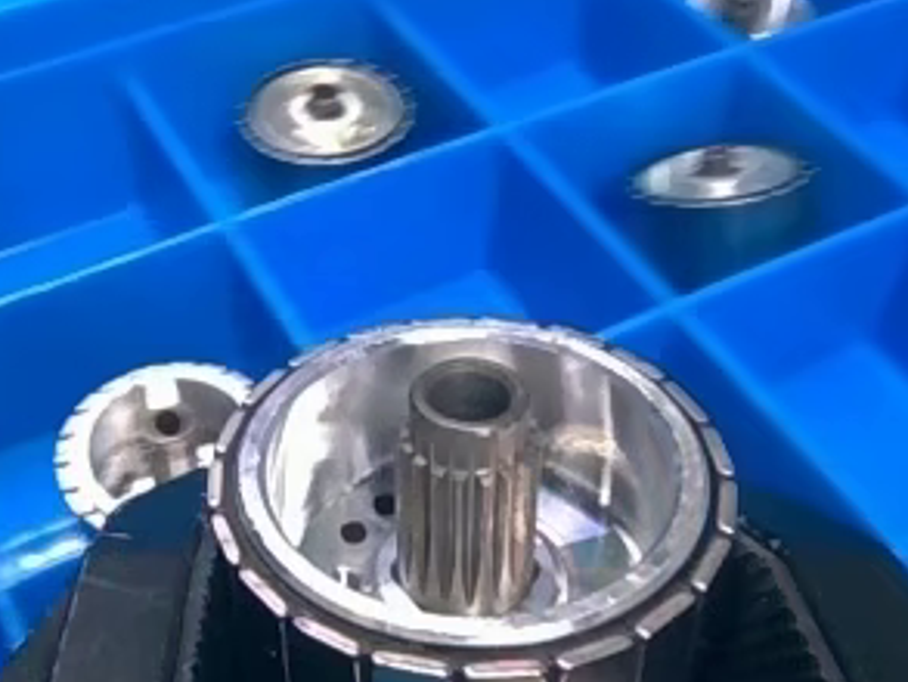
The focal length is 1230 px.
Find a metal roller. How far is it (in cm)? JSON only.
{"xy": [469, 581], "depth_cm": 8.0}
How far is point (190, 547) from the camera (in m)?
0.080
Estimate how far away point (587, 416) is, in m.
0.089
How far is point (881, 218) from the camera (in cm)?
21.7
